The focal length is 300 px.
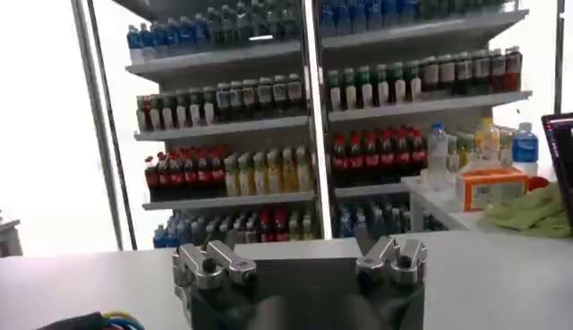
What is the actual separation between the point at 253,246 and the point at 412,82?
1083mm

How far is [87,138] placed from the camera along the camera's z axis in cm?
224.6

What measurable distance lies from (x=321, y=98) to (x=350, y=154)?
0.313 m

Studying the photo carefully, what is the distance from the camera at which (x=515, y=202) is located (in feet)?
2.116

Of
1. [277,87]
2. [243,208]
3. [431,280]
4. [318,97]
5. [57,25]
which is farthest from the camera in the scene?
[57,25]

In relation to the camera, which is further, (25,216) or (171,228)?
(25,216)

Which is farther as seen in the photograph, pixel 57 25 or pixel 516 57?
pixel 57 25

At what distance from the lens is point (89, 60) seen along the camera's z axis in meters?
2.094

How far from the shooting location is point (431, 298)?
1.434 ft

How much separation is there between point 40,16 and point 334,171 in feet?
7.911

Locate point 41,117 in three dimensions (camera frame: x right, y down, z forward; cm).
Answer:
(-191.2, -41.3, 225.7)

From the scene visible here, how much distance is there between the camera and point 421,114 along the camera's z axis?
162.3 centimetres

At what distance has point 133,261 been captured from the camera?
0.674 meters

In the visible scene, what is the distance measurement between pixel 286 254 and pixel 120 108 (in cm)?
205.4

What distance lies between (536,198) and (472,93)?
0.886 metres

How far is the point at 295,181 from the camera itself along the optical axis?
1449 mm

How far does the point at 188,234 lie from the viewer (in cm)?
153.8

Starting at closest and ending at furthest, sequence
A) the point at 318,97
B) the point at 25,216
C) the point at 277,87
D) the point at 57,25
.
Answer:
1. the point at 318,97
2. the point at 277,87
3. the point at 57,25
4. the point at 25,216

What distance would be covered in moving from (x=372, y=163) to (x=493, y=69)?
672 millimetres

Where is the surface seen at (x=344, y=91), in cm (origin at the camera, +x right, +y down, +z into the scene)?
(25.8, -37.9, 141.2)

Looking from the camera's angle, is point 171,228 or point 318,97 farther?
point 171,228

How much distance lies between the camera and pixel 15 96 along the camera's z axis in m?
2.247

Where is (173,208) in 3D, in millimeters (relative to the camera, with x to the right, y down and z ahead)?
(-602, 193, 1524)
